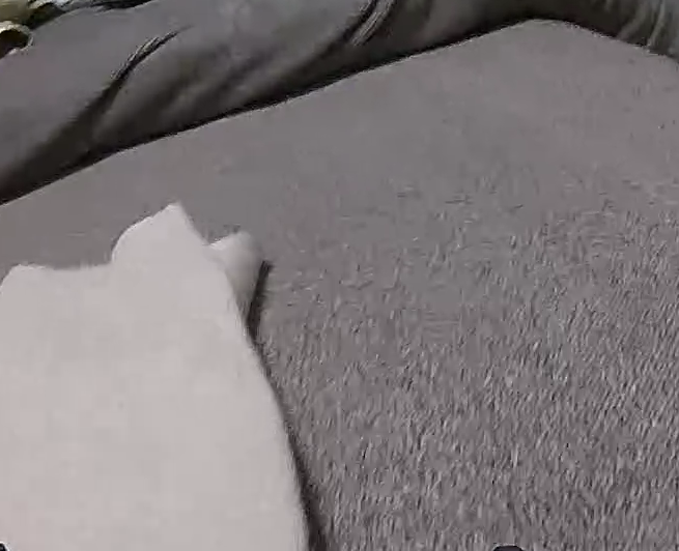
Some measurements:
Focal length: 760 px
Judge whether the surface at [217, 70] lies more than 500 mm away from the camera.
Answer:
Yep
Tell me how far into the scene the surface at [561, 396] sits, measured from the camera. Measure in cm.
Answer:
26.7 cm
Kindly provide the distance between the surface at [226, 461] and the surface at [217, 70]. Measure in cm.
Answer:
50.2 cm
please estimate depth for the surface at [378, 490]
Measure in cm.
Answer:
25.3 cm
